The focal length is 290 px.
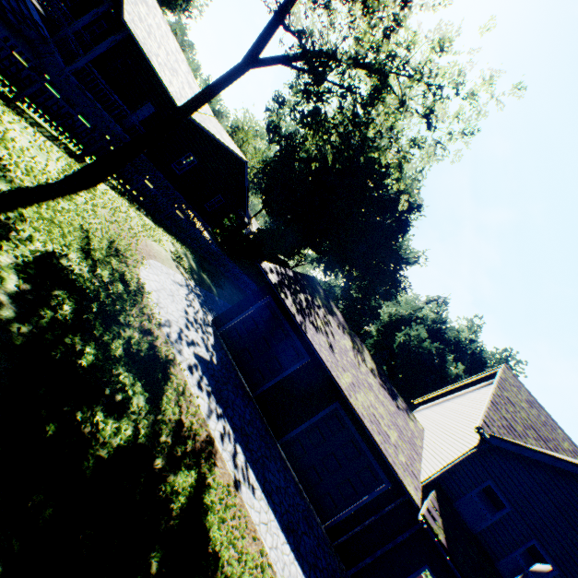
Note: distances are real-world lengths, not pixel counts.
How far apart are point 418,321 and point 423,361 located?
724 cm

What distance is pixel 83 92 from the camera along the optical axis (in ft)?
46.2

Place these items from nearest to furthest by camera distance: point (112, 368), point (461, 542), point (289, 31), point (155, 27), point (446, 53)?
1. point (112, 368)
2. point (461, 542)
3. point (446, 53)
4. point (289, 31)
5. point (155, 27)

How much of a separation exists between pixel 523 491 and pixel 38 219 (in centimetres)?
1679

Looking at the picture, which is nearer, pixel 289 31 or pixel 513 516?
pixel 513 516

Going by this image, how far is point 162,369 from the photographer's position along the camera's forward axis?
7523 mm

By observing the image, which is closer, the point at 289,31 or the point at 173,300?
the point at 173,300

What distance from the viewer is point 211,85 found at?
1086cm

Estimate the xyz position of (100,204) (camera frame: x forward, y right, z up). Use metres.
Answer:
(10.42, -6.66, 2.98)

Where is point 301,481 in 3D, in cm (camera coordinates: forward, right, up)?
(1163, 51, -762)

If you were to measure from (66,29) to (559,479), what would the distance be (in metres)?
27.7

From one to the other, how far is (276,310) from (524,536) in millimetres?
11923

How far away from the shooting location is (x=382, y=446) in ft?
34.1

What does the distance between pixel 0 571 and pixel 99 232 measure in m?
8.31

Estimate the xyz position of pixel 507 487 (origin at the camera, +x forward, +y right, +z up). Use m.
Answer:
(10.41, 7.73, -7.03)

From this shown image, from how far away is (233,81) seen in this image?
1104cm

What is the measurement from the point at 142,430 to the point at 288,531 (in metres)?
5.76

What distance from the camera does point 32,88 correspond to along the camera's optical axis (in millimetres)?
9281

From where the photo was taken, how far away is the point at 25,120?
30.1 ft

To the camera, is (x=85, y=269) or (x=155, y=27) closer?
(x=85, y=269)

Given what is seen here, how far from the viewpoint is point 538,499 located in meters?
10.2

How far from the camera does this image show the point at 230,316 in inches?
551

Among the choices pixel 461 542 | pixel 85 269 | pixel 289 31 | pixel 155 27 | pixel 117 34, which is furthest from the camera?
pixel 155 27
